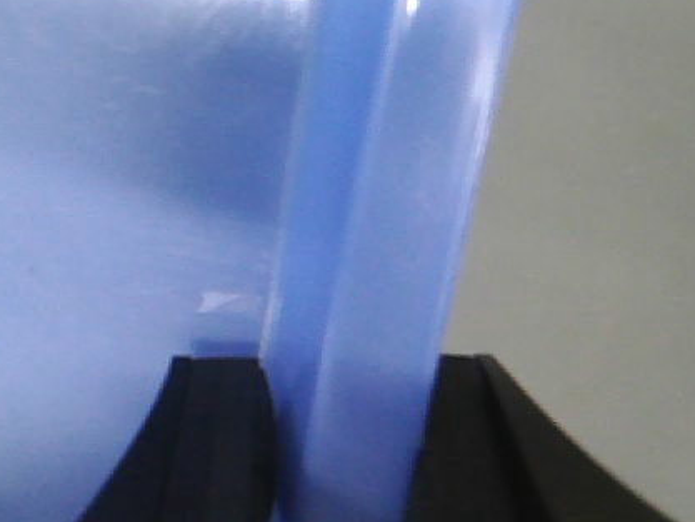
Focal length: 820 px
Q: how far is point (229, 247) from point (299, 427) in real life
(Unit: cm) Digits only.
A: 5.7
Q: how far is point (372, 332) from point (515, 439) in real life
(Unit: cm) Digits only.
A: 1.9
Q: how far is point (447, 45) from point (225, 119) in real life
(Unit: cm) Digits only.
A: 6.1
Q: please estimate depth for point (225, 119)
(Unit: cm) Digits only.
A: 14.5
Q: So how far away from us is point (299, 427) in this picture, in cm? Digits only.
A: 10.0
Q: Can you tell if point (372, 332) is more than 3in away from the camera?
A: yes
